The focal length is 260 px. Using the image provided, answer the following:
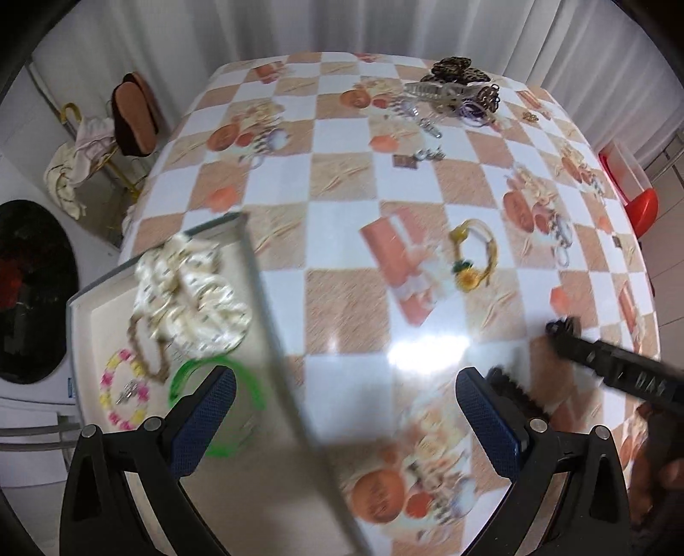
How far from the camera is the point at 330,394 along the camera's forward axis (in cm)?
18.0

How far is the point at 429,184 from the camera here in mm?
238

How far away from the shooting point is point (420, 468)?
0.532 feet

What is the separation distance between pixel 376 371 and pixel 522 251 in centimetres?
18.5

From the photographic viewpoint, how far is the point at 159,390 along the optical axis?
0.17 m

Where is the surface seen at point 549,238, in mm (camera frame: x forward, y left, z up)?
(225, -229, 60)

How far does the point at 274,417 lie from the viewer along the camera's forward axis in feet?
0.56

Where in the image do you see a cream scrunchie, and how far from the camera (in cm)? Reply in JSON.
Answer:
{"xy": [192, 291], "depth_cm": 16.1}

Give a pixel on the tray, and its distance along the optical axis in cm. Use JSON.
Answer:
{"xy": [260, 291], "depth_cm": 19.7}

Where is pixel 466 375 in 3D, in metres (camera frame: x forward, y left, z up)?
(0.095, -0.049, -0.034)

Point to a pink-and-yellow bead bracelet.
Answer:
(124, 391)

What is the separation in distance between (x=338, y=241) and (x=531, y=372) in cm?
20.7

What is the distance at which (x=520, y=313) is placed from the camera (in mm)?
200

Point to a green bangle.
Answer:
(226, 361)

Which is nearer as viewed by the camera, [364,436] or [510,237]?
[364,436]

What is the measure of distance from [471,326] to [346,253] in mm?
118

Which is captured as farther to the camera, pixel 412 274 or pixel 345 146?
pixel 345 146

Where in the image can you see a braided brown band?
[147, 347]

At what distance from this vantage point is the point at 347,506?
15.1cm

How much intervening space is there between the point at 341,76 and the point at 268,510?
1.727 feet

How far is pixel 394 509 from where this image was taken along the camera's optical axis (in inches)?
5.95

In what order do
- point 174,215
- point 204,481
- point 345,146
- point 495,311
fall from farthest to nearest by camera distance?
point 345,146, point 174,215, point 495,311, point 204,481
